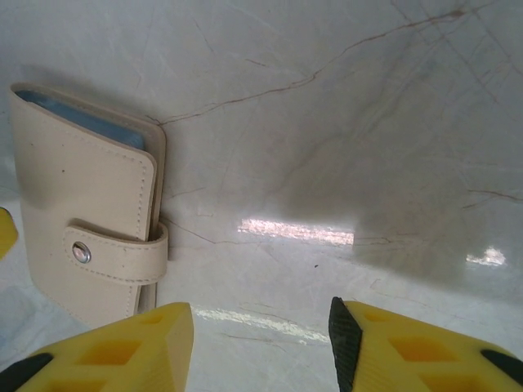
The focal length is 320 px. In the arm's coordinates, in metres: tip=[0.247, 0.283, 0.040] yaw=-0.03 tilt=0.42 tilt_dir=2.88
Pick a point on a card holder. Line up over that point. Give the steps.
Card holder: at (96, 245)
Going straight down, the gripper lands at: (295, 264)
Gap right in the picture ~ -0.076 m
Gap up in the picture ~ 0.003 m
Picture right, in the arm's axes = (cos(yaw), sin(yaw)) = (cos(-0.03), sin(-0.03)) = (1.000, -0.030)
Picture up, in the arm's axes = (-sin(yaw), cos(yaw)) = (0.030, 1.000)
Move = gap right * picture right + gap up * picture up = -0.076 * (1.000, -0.030) + 0.003 * (0.030, 1.000) = (-0.076, 0.005) m
Target = tip + move = (0.247, 0.283) + (-0.076, 0.005) = (0.171, 0.288) m
Distance to move = sqrt((-0.076)**2 + 0.005**2) = 0.076 m
Lined up to begin with (within 0.02 m)? 0.076 >= 0.02, so no
